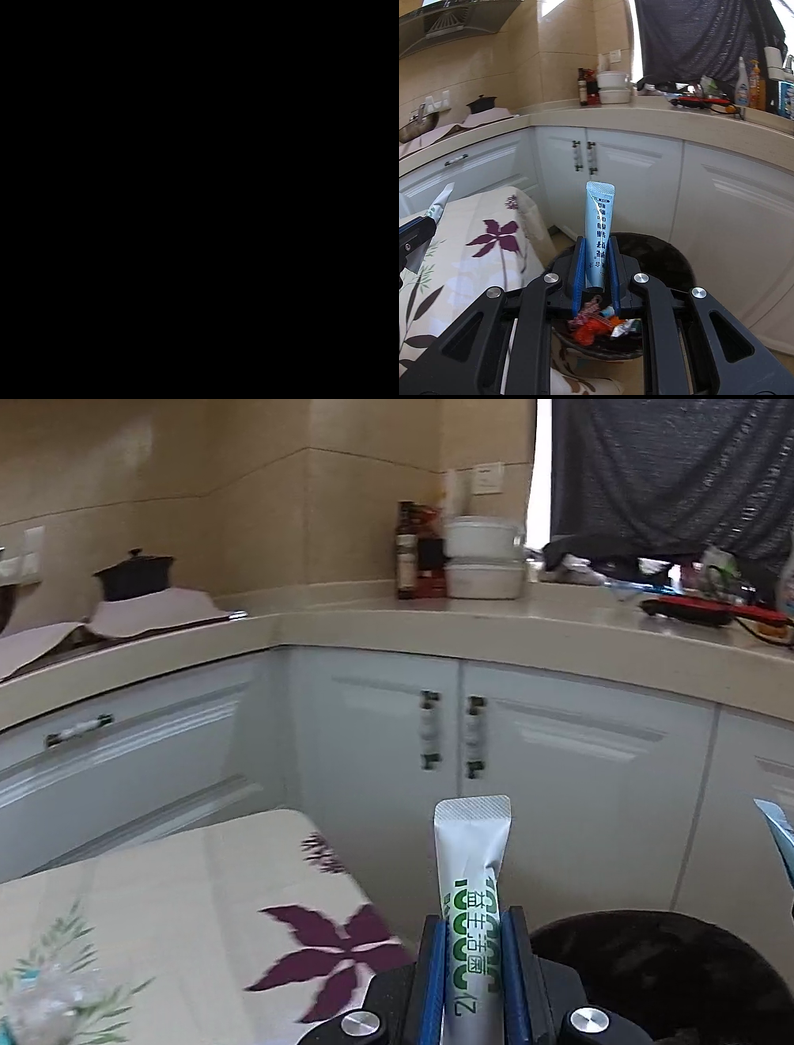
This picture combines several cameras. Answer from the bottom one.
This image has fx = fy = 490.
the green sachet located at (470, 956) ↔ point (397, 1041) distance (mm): 41
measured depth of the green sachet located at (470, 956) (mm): 106
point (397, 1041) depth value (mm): 68
